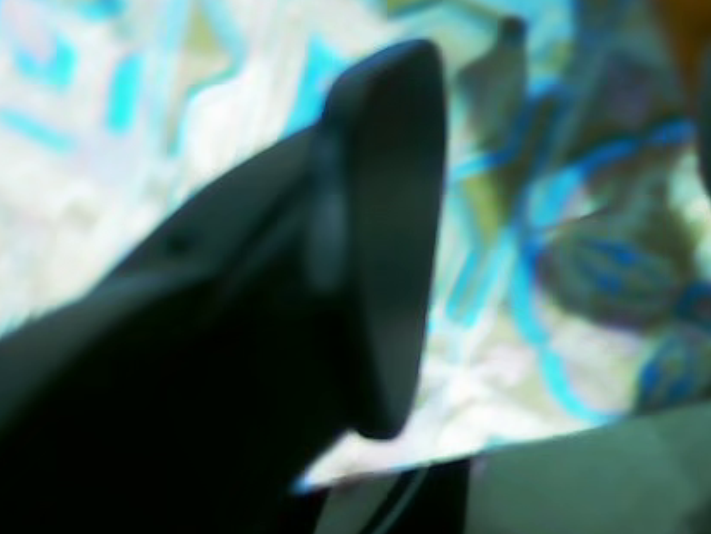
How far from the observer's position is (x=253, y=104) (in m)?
0.22

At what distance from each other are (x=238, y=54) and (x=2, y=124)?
0.07 meters

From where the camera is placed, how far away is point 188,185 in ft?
0.77

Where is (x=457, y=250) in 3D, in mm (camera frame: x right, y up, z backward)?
(23, 4, -213)

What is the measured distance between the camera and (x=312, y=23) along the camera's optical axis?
20.1 centimetres

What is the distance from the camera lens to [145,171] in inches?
9.37

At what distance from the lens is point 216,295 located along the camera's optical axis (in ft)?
0.28

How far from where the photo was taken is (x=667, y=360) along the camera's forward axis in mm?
204

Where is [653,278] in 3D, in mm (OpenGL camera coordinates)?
(63, -3, -196)

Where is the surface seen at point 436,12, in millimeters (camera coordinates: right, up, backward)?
(16, 51, -188)

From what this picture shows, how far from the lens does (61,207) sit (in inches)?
9.99

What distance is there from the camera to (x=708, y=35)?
166 millimetres

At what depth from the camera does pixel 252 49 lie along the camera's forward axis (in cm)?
21.0

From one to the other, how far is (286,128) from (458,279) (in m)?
0.05

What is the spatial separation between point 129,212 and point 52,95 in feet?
0.10

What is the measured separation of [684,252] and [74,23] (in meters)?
0.14
